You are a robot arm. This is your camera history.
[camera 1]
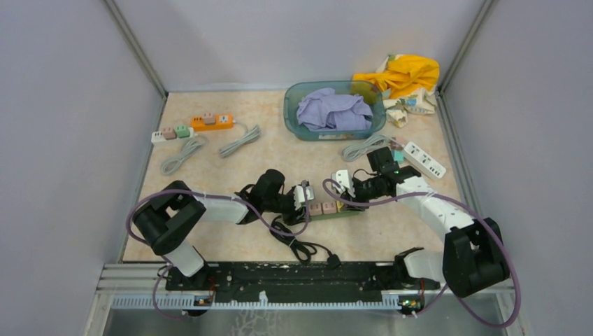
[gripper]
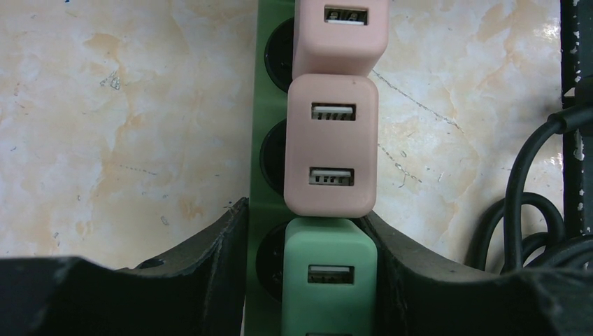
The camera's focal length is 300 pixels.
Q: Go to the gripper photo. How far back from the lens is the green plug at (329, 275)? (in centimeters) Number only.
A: 8.3
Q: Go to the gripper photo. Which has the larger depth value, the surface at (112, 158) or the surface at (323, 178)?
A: surface at (112, 158)
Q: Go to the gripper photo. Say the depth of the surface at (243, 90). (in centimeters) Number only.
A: 17.6
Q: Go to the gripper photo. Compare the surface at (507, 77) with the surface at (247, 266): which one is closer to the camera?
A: surface at (247, 266)
